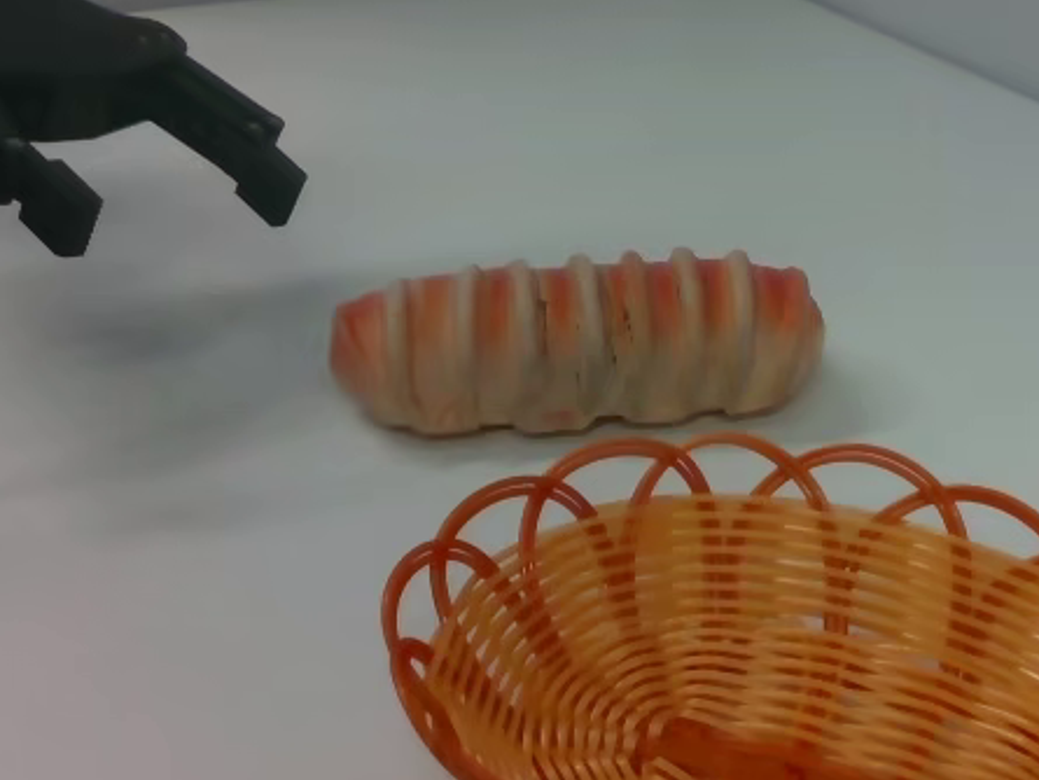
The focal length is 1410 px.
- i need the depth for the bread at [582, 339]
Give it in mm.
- 406 millimeters
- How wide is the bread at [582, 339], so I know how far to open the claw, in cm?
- 5.0 centimeters
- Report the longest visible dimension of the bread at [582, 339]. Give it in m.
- 0.147 meters
